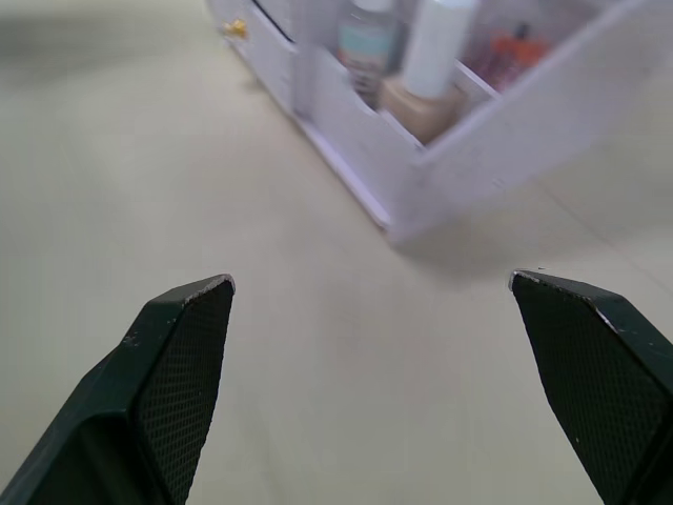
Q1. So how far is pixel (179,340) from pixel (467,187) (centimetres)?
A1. About 19.7 centimetres.

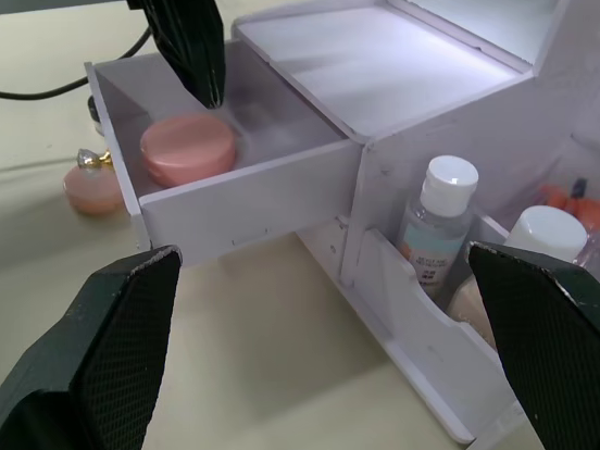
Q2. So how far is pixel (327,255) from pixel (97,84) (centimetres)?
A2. About 16.7 centimetres.

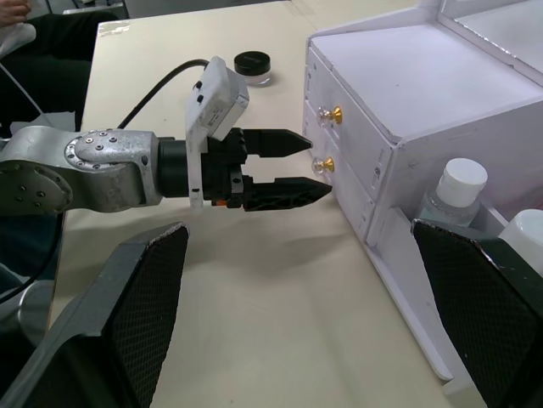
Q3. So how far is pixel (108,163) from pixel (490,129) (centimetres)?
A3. About 25.1 centimetres.

